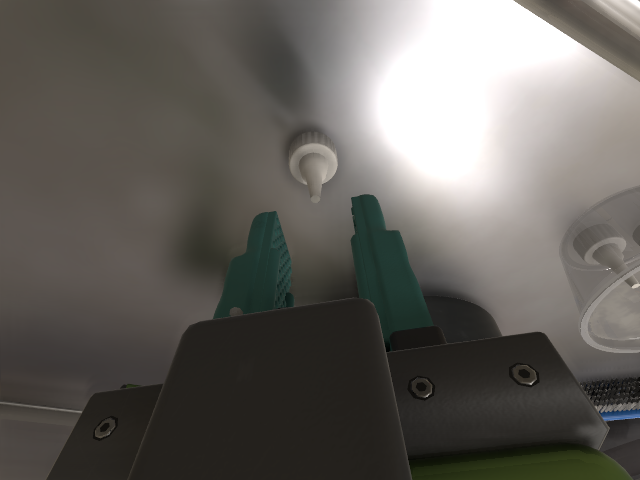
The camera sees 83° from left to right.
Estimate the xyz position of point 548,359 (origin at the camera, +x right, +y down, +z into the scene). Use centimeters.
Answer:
(4.1, 2.1, 6.5)

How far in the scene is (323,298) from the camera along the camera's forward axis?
0.293 meters

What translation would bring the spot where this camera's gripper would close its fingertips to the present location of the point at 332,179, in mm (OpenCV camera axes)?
(8, -32, 59)

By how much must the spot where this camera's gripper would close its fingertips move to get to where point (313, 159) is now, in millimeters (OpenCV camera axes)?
(-3, -37, 27)

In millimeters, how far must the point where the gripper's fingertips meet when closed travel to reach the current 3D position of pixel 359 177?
71

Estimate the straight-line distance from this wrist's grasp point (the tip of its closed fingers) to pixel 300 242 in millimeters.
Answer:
93

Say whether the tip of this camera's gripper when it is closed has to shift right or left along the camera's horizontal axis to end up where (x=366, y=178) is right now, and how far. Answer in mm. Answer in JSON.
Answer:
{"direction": "right", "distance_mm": 28}

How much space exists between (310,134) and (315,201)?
4.3cm

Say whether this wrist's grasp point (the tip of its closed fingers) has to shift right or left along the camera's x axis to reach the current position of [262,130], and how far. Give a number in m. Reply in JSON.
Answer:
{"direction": "left", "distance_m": 0.031}

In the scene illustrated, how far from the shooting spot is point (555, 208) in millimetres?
240

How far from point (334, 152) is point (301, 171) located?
2.1 centimetres

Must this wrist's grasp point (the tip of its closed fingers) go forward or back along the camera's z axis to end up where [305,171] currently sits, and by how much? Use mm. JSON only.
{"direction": "forward", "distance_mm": 27}

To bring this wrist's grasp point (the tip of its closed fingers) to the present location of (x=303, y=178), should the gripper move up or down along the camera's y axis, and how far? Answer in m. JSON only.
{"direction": "up", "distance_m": 0.028}

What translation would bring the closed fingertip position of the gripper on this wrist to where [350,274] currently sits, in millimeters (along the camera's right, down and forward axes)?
(23, 30, 117)

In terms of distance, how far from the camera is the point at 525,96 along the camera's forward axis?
188mm

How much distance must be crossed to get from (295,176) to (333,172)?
21mm

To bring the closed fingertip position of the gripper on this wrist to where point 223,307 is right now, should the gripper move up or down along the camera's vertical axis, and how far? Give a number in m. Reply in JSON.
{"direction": "down", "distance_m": 0.024}

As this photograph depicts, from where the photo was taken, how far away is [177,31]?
0.528 feet

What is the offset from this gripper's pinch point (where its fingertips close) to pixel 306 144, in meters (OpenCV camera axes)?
(-0.007, -0.045, 0.028)

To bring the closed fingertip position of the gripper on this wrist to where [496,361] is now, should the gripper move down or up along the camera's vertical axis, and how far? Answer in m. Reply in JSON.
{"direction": "down", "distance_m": 0.026}
